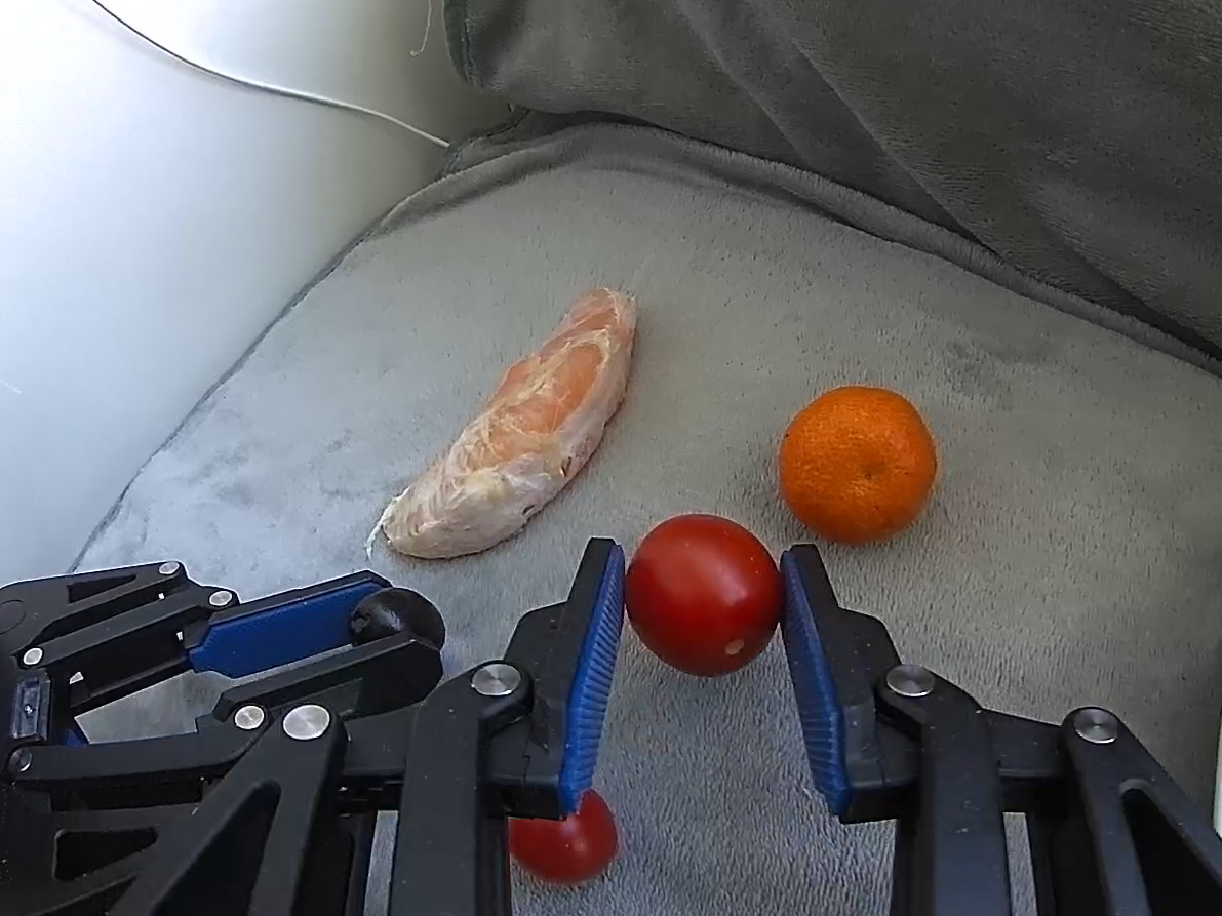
<question>How far is it from the large orange at [858, 453] over to the red tomato at [704, 584]?</question>
<answer>0.046 meters</answer>
<question>Tell me if the large orange at [858, 453] is wider than 0.05 meters. Yes or no?</question>
<answer>no</answer>
<question>What gripper opening do I need for the red tomato at [704, 584]?</question>
<answer>0.030 meters</answer>
<question>Need to know the nearer one: the red tomato at [704, 584] or the large orange at [858, 453].</question>
<answer>the red tomato</answer>
